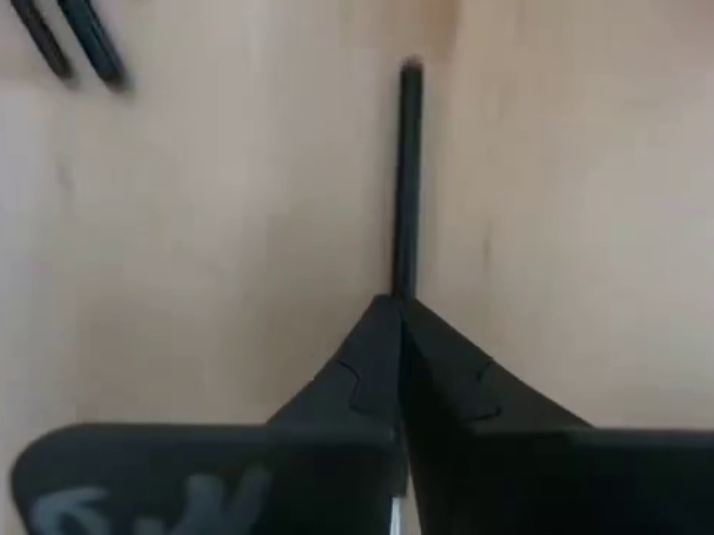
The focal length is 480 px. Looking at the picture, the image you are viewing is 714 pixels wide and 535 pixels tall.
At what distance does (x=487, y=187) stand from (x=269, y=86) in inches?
2.29

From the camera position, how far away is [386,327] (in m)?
0.088

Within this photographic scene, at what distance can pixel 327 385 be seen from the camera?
67 mm

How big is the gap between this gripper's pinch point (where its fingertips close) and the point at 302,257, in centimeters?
3.2

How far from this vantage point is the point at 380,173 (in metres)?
0.117

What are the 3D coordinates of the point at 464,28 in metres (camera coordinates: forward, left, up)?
(0.119, -0.027, 0.059)

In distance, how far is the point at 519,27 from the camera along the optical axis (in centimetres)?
12.1

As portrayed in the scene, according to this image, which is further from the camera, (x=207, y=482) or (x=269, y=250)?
(x=269, y=250)

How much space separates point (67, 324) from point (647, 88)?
15.5 cm

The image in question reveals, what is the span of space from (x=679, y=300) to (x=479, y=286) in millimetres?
56

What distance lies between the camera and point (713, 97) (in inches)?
5.04

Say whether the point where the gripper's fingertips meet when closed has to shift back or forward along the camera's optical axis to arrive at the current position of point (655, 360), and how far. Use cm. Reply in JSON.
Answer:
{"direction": "forward", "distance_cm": 1.8}

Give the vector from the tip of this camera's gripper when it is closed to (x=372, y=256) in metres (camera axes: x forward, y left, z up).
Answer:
(0.008, 0.007, 0.022)

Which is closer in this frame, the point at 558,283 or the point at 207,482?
the point at 207,482

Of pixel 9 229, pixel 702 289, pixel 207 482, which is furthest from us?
pixel 702 289

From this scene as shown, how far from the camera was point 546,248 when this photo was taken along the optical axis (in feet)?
0.403

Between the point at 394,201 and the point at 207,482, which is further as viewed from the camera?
the point at 394,201

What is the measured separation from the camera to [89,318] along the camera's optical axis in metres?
0.109

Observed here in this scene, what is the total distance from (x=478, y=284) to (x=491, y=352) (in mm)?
18

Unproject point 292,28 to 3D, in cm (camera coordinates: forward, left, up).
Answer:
(11.4, 1.5, 5.6)

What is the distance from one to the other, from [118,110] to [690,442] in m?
0.119

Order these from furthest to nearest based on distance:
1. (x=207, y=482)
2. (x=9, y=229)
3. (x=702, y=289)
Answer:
(x=702, y=289) > (x=9, y=229) > (x=207, y=482)

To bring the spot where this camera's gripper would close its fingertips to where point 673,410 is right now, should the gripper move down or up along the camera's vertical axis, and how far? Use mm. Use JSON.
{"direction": "down", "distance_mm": 20}

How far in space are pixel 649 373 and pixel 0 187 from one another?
6.49 inches

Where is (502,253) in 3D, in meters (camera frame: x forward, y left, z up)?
(0.121, -0.037, 0.004)

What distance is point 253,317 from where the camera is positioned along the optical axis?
4.49 inches

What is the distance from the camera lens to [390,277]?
0.387 feet
